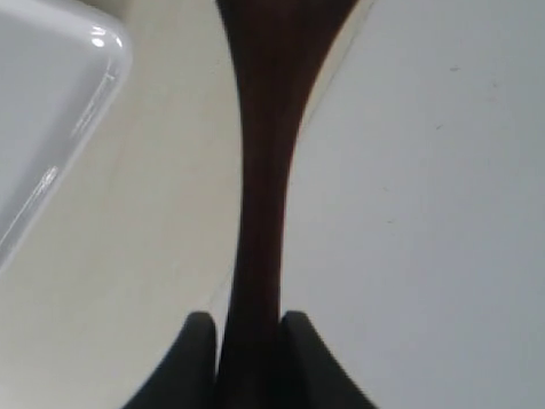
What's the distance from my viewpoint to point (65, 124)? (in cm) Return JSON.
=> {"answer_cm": 30.2}
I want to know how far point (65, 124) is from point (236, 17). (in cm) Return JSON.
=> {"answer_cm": 23.2}
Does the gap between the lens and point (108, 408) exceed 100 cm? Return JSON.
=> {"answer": false}
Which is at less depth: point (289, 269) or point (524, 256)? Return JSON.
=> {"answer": "point (524, 256)"}
